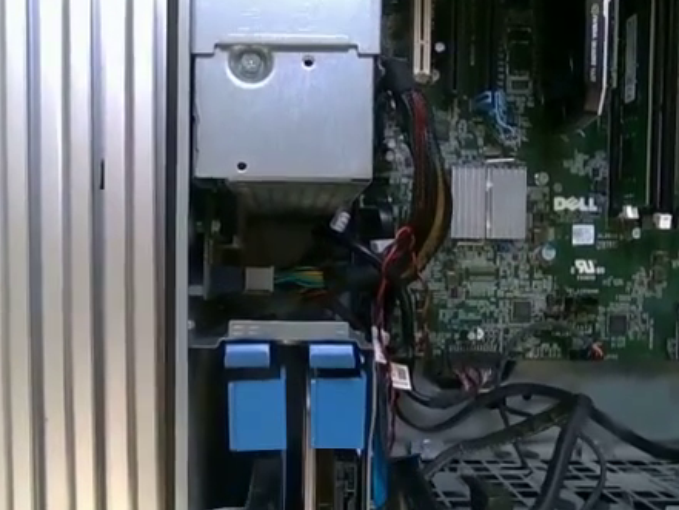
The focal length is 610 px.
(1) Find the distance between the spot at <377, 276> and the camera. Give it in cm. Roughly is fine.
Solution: It's 31 centimeters away.
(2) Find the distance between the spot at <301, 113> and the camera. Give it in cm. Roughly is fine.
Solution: It's 22 centimeters away.
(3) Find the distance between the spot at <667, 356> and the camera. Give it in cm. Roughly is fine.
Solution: It's 38 centimeters away.
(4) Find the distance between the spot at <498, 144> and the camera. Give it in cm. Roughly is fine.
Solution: It's 37 centimeters away.
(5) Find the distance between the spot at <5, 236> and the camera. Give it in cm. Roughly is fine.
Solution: It's 36 centimeters away.
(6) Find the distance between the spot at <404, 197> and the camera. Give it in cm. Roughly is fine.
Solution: It's 36 centimeters away.
